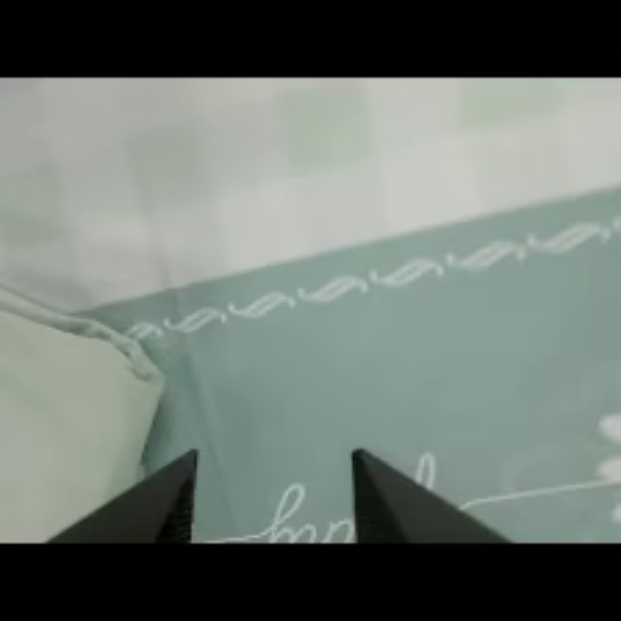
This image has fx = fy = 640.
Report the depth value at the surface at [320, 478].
The surface at [320, 478] lies at roughly 12.8 in from the camera.
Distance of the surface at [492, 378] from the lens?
The surface at [492, 378] is at a depth of 11.9 in.
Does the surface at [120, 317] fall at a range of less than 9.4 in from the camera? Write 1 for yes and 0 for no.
0
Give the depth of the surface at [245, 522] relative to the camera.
The depth at the surface at [245, 522] is 13.4 in.
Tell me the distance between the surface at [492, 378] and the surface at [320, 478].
The Euclidean distance from the surface at [492, 378] to the surface at [320, 478] measures 3.9 in.
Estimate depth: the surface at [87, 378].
The surface at [87, 378] is at a depth of 13.3 in.
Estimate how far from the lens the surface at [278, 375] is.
The z-distance from the camera to the surface at [278, 375] is 12.8 in.
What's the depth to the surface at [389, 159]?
Measured from the camera, the surface at [389, 159] is 12.0 in away.
